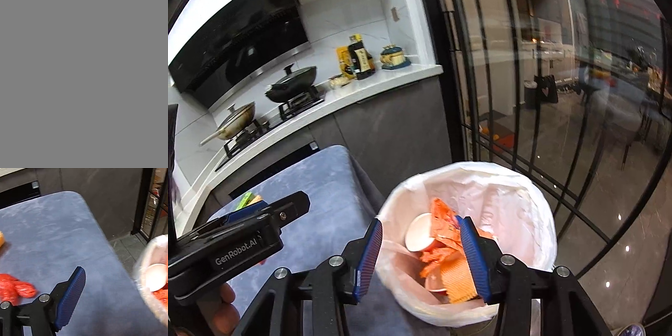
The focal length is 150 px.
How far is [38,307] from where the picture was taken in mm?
79

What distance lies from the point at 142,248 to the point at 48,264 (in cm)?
104.0

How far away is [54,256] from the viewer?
0.974 feet

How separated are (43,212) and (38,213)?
0.050 feet

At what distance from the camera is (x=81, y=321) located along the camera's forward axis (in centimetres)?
21.6

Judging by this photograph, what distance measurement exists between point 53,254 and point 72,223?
9.4 centimetres

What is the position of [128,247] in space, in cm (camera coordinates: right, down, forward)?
(36.4, -3.4, 119.2)

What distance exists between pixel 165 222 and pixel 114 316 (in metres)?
0.857

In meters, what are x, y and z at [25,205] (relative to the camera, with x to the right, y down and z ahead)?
(-0.187, -0.130, 0.420)

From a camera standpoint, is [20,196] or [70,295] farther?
[20,196]

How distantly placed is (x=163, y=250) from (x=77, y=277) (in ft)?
0.867

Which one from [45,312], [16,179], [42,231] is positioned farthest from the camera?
[16,179]

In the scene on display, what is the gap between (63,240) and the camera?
32.1cm

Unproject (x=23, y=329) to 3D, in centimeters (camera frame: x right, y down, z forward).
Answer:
(-10.7, 12.8, 21.0)

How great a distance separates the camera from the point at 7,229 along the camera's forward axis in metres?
0.362

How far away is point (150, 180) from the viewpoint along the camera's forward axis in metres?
0.858

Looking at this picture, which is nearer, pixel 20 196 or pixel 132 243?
pixel 20 196

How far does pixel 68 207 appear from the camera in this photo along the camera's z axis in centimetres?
39.3

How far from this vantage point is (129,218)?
108.9 cm

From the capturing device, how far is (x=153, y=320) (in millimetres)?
201

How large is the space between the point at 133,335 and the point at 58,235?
0.245 m

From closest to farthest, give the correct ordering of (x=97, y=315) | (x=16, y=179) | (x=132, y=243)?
(x=97, y=315) < (x=16, y=179) < (x=132, y=243)

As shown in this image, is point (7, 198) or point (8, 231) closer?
point (8, 231)
